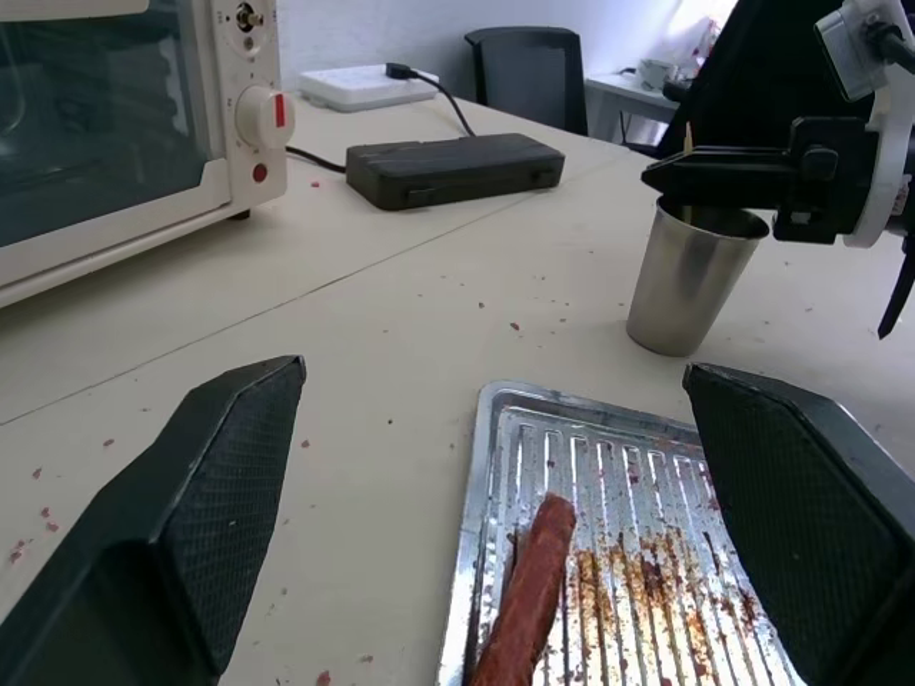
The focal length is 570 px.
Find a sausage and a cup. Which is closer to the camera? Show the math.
Sausage: at (525, 618), depth ~ 17.9 cm
Cup: at (694, 260), depth ~ 30.6 cm
Compare the depths: 17.9 < 30.6
Closer: sausage
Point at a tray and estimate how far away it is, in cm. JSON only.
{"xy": [659, 606], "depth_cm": 20.1}
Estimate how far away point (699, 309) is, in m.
0.324
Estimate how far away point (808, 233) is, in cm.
28.1
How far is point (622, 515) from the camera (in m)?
0.232
